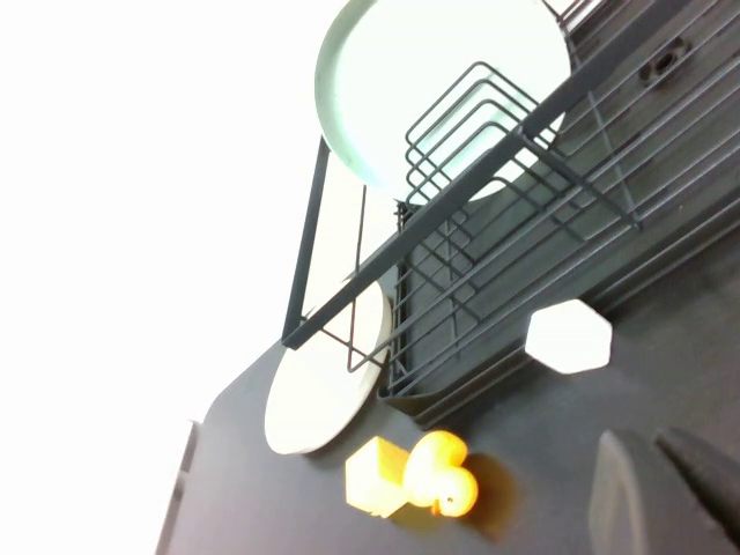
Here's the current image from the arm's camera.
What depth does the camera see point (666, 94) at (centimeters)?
49.3 cm
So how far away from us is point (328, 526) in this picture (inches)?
21.7 in
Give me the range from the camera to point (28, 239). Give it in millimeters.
792 mm
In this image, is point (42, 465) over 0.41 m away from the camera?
yes
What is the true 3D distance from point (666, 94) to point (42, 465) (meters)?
0.931 m
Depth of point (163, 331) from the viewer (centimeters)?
89.4 cm
